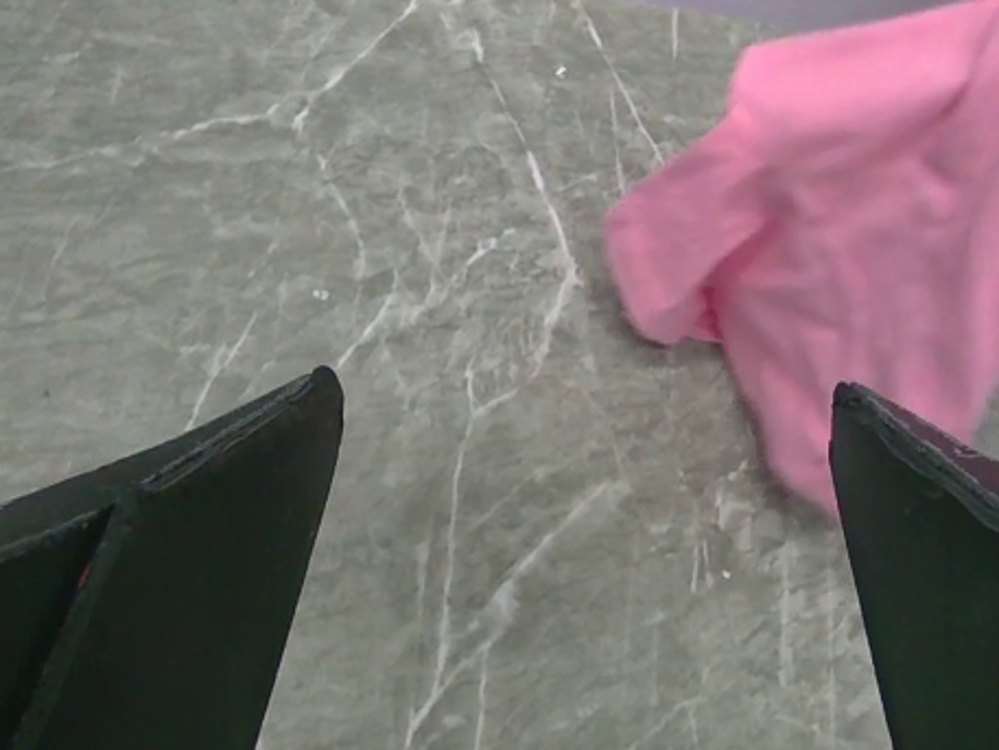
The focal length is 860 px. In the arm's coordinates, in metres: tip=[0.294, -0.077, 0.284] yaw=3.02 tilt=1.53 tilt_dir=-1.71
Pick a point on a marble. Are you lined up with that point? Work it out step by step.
Marble: pixel (221, 169)
Where the gripper would land if it went straight down: (352, 703)
Gap right in the picture: about -0.119 m
Gap up in the picture: about 0.252 m
Picture right, in the arm's axes = (cos(yaw), sin(yaw)) = (cos(3.02), sin(3.02)) = (-0.993, 0.121)
Picture up, in the arm's axes = (-sin(yaw), cos(yaw)) = (-0.121, -0.993)
Move = gap right * picture right + gap up * picture up = -0.119 * (-0.993, 0.121) + 0.252 * (-0.121, -0.993) = (0.088, -0.265) m
Goal = tip + move = (0.294, -0.077) + (0.088, -0.265) = (0.382, -0.342) m
Length of the move = sqrt(0.088^2 + (-0.265)^2) = 0.279 m
Lined up (within 0.02 m)? 0.279 >= 0.02, so no
